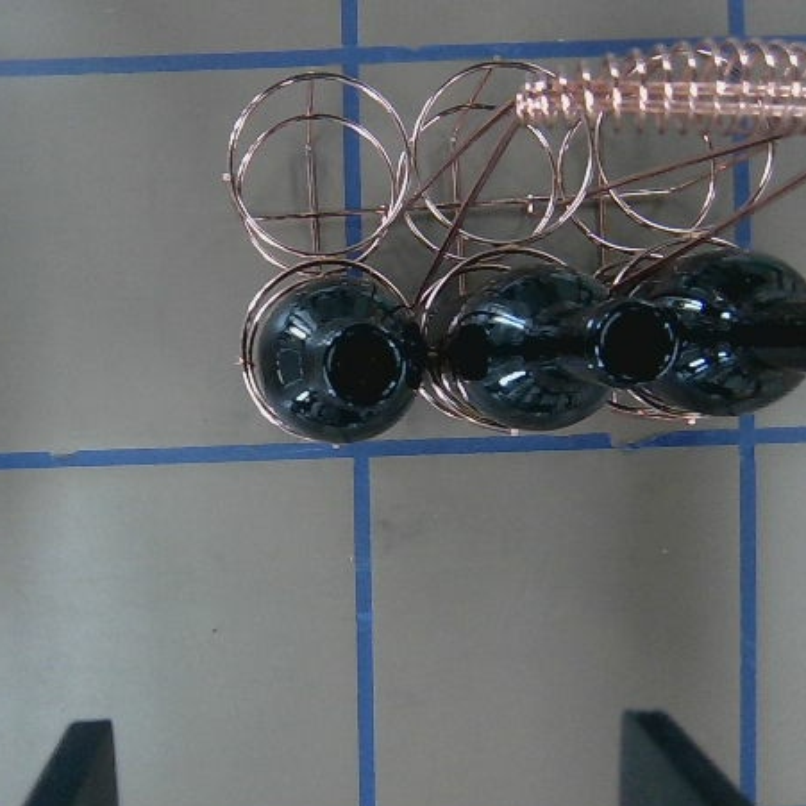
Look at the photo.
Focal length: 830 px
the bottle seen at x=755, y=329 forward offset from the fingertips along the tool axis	152 millimeters.
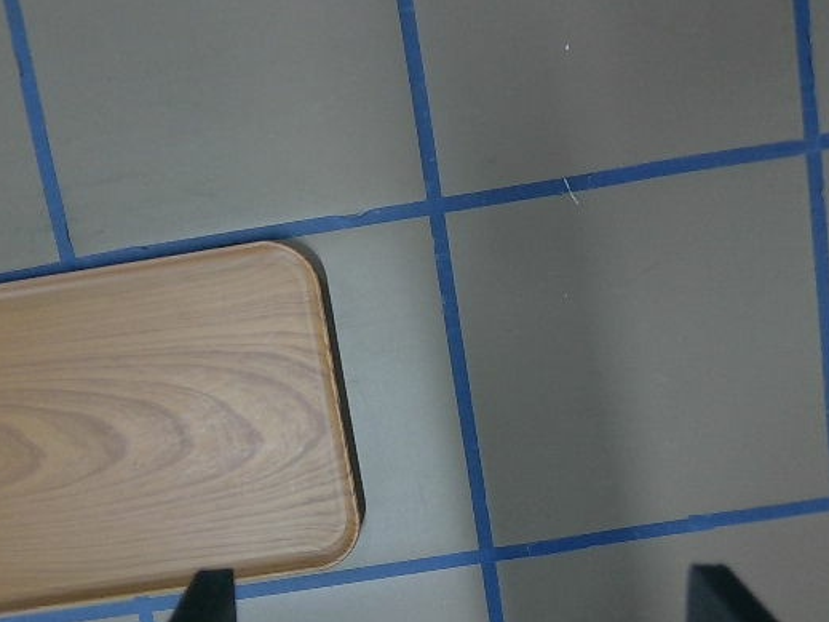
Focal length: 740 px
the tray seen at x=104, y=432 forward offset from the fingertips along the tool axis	331 millimeters.
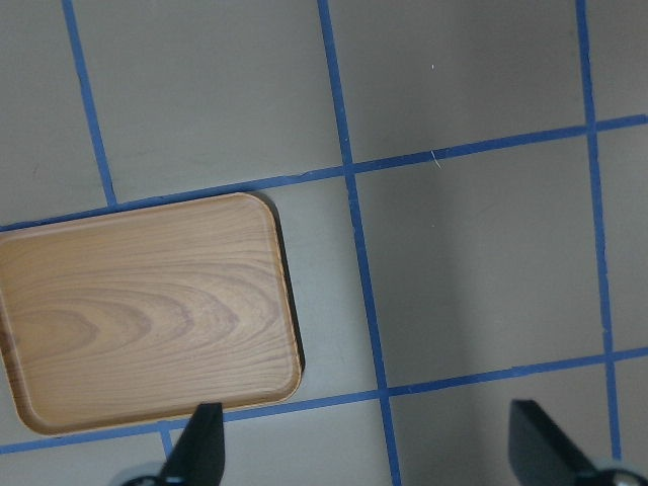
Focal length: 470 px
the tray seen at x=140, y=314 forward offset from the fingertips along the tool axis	326 millimeters.
